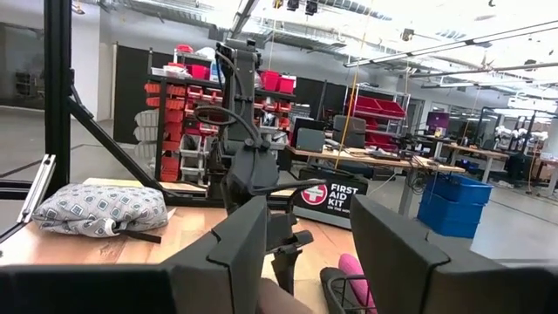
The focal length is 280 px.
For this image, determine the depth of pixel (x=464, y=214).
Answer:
292.8 cm
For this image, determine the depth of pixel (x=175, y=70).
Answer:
246.7 cm
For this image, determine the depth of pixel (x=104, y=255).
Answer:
46.2 cm
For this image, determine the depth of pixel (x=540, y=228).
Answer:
373.9 cm
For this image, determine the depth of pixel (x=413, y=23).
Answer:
459.7 cm
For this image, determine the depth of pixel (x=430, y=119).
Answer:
516.0 cm
